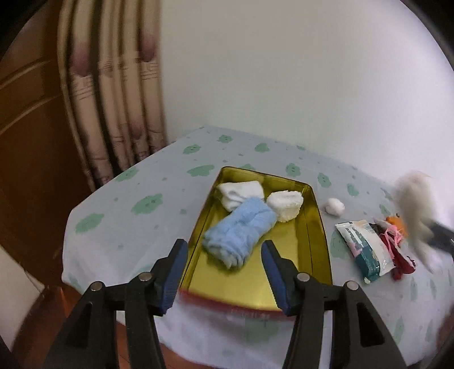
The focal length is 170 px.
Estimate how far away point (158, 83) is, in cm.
63.0
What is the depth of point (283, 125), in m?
0.551
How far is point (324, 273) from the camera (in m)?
0.177
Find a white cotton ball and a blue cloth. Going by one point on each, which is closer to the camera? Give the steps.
White cotton ball: pixel (334, 206), depth ≈ 30.4 cm
Blue cloth: pixel (230, 241), depth ≈ 21.3 cm
Depths: 21.3 < 30.4
Closer to the camera: blue cloth
